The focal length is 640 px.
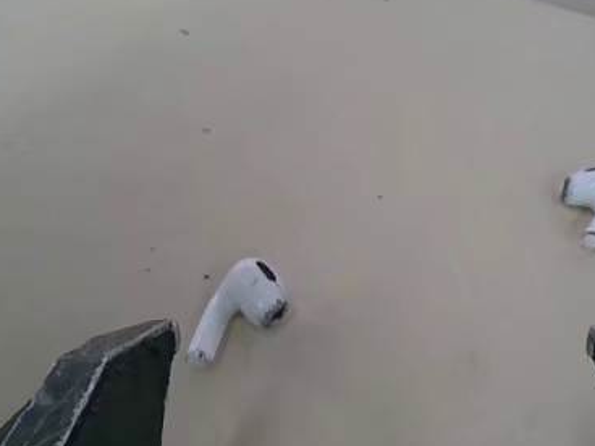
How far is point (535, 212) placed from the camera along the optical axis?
19.7 centimetres

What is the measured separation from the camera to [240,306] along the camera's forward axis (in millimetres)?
156

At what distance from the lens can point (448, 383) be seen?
0.473 ft

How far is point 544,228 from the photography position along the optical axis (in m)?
0.192

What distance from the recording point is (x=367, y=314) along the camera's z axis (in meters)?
0.161

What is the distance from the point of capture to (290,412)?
0.455 ft

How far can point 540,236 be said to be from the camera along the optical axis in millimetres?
189

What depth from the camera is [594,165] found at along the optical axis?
0.216 m
